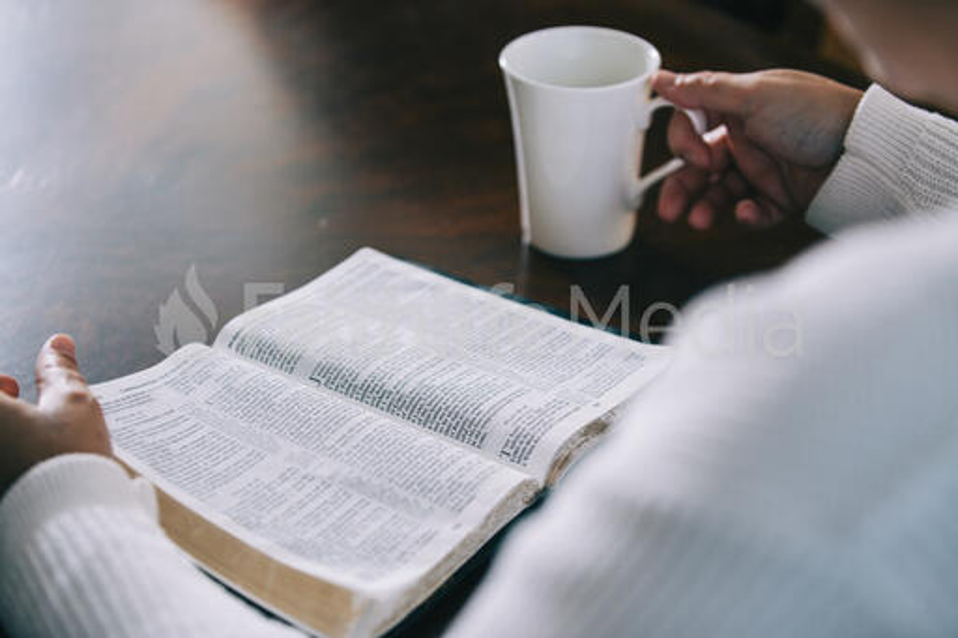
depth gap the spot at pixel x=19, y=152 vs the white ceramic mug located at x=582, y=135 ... 13.0 centimetres
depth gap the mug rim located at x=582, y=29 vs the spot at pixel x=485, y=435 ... 13.0 centimetres
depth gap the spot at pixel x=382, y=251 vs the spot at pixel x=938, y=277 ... 29.3 centimetres
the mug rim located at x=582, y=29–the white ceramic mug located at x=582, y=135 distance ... 7.5 centimetres
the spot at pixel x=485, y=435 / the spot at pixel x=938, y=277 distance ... 22.0 centimetres
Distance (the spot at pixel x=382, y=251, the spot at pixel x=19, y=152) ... 24.2 centimetres
